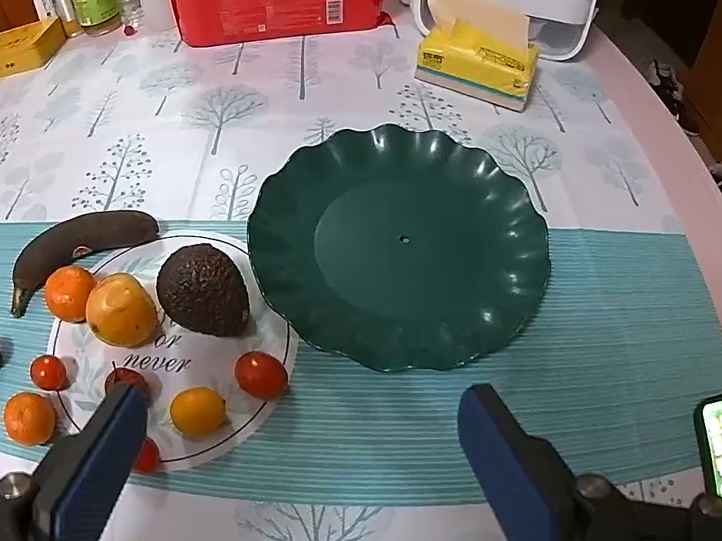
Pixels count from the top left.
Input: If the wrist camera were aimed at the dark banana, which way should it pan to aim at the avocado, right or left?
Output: Right.
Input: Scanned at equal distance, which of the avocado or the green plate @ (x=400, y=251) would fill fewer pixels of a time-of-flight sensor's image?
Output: The avocado.
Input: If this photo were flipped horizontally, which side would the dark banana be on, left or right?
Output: Right.
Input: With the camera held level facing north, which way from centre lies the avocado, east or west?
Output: West.
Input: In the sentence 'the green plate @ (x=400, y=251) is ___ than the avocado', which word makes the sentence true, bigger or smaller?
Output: Bigger.
